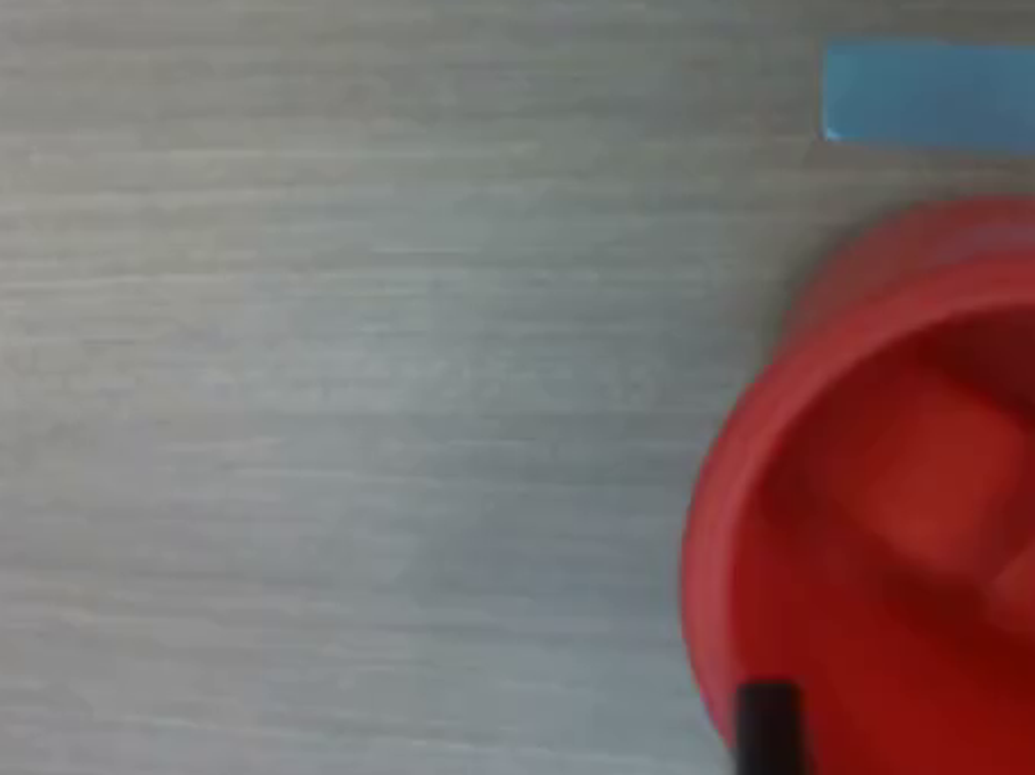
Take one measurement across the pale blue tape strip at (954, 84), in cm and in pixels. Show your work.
Physical size ≈ 1.7 cm
Opposite edges: (950, 148), (957, 45)
Size in the image = √((957 - 950)² + (148 - 45)²) = 103 px
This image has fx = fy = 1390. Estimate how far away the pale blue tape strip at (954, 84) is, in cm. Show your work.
Depth = focal length × physical size / size in the image = 1390 × 1.7 / 103 = 22.9 cm
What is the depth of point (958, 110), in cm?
23.9
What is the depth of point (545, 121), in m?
0.246
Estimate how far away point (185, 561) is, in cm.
27.8
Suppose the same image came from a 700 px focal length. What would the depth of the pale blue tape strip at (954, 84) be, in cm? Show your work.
Depth = focal length × physical size / size in the image = 700 × 1.7 / 103 = 11.6 cm
